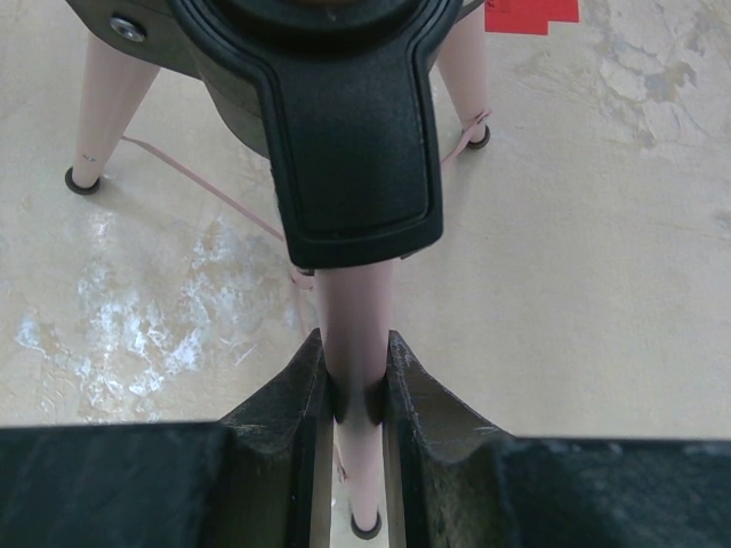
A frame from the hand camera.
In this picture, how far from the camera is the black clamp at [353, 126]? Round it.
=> Approximately 8 cm.
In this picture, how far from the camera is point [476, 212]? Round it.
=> Approximately 36 cm.
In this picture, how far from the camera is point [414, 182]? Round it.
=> Approximately 8 cm.
